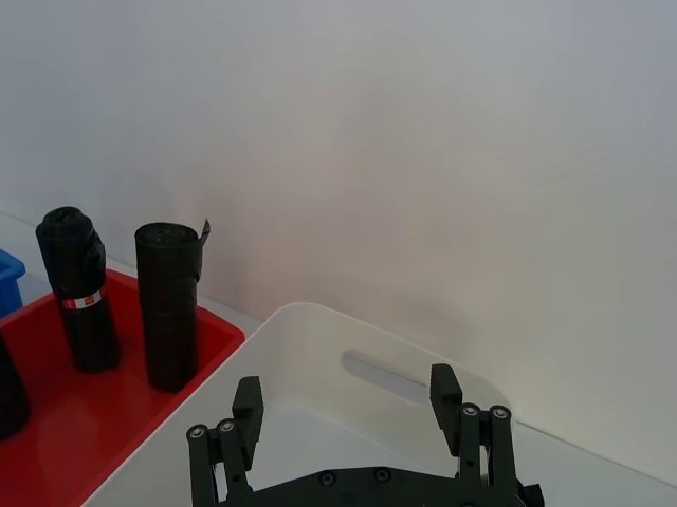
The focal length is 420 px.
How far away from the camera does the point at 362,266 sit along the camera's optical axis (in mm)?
409

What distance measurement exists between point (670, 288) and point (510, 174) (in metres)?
0.151

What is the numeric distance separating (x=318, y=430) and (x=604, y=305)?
26.7 cm

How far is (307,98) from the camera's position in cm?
35.0

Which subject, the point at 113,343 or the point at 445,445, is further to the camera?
the point at 113,343

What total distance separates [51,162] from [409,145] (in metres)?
0.430

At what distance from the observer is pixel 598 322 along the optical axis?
13.76 inches

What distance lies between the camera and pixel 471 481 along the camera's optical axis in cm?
11.1

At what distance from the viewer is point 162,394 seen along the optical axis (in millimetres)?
379

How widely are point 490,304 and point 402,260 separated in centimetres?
8.9

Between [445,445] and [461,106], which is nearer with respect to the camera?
[461,106]

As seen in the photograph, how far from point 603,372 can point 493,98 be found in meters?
0.261

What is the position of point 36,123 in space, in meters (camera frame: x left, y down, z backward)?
(0.343, -0.150, -0.472)

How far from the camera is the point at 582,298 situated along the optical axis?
0.345 m

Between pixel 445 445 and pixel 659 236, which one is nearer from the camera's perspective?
pixel 659 236

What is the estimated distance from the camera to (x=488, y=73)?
29.4 cm

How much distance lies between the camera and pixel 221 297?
19.65 inches

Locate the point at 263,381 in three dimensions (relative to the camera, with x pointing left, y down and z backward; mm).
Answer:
(62, 110, -357)

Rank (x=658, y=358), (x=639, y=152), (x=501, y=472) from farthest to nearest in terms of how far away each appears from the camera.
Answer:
(x=658, y=358) > (x=639, y=152) > (x=501, y=472)

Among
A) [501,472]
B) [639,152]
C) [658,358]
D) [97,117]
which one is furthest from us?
[97,117]

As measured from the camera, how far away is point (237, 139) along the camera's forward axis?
0.392 meters

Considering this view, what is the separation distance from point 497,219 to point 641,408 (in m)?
0.223

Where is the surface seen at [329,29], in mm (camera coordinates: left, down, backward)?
(5, -173, -318)
